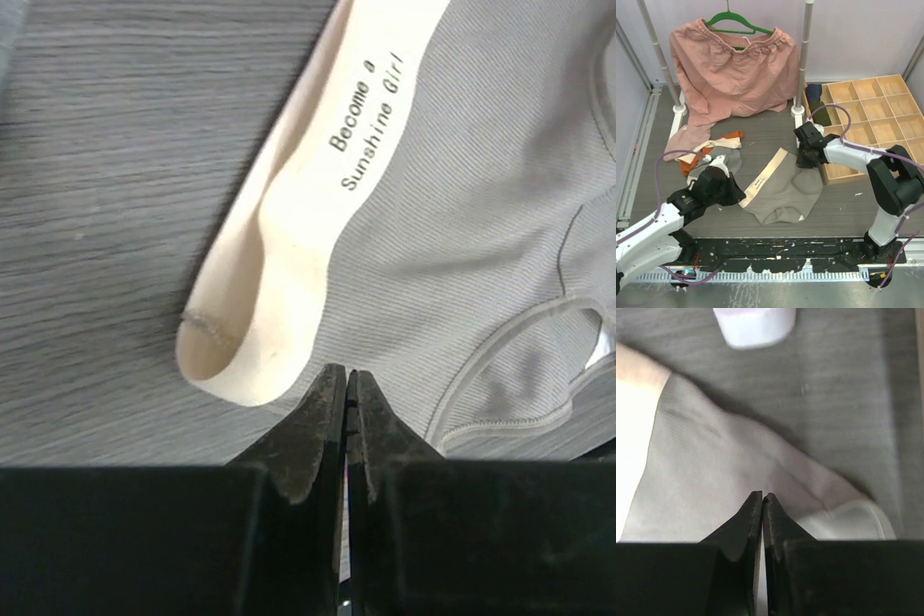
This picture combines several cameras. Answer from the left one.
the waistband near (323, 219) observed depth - 7.8 in
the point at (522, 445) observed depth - 11.2 in
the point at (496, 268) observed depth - 9.9 in
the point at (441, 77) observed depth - 8.6 in
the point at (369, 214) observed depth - 8.5 in
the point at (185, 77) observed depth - 7.0 in
